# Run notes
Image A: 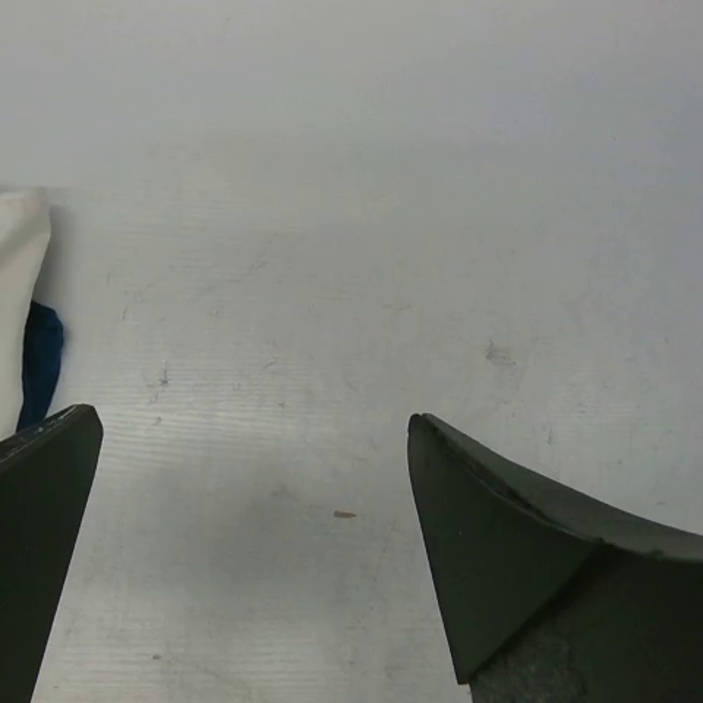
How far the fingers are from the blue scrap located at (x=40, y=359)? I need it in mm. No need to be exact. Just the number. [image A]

195

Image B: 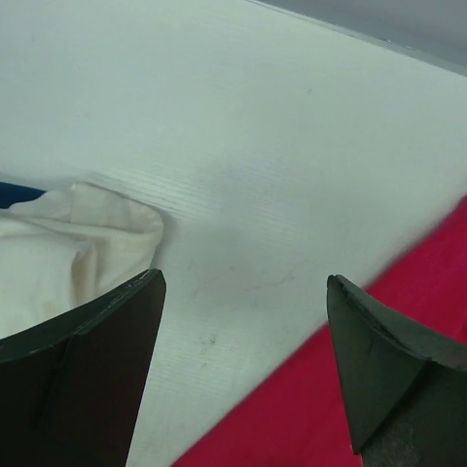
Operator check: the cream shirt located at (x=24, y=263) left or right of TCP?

left

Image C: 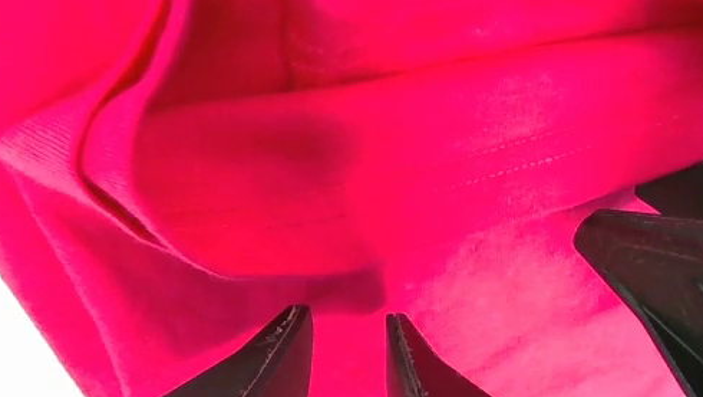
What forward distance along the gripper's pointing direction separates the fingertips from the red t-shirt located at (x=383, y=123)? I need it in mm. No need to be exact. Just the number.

21

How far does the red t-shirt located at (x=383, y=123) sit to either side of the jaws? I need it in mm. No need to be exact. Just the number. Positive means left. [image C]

-9

